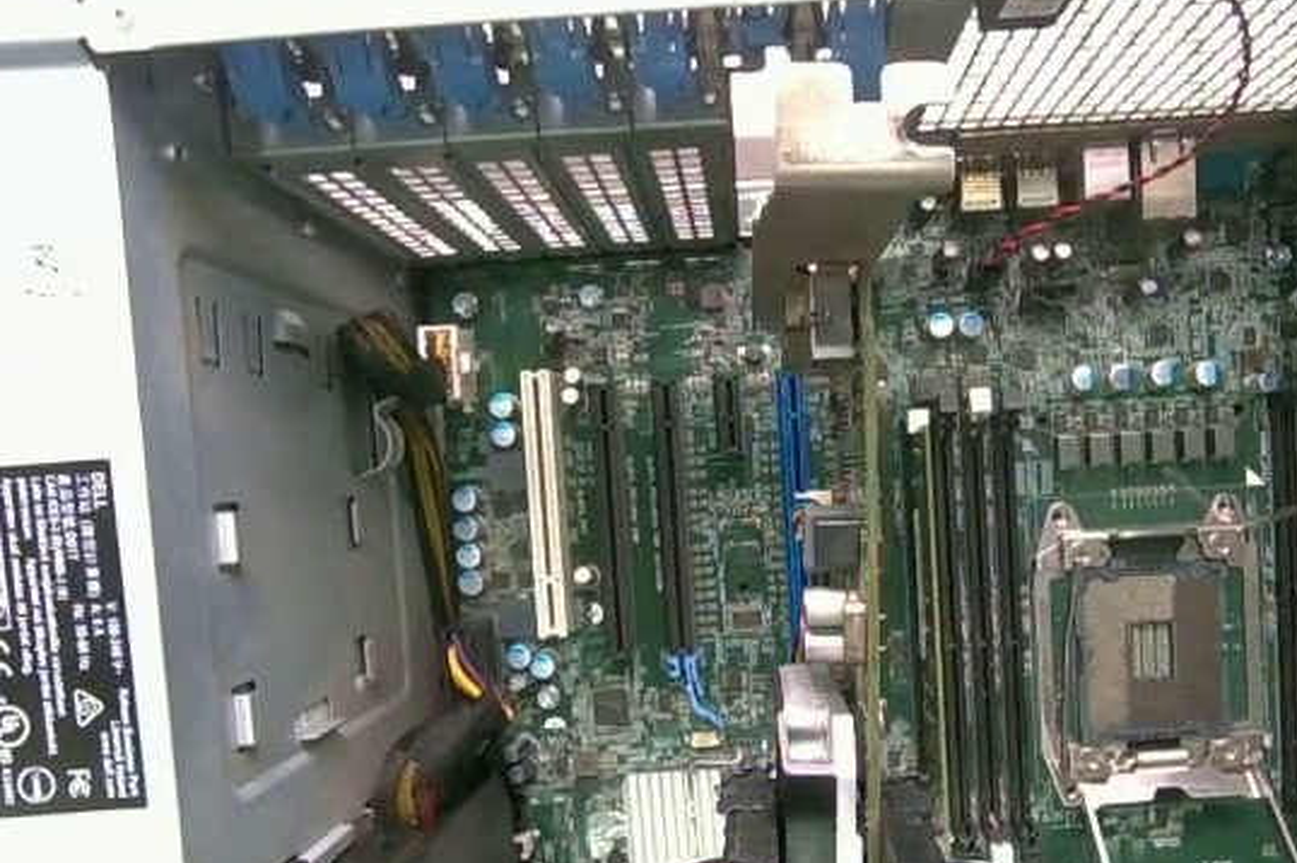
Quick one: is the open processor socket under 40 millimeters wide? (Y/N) N.
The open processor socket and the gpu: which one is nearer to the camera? gpu
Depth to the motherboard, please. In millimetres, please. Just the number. 313
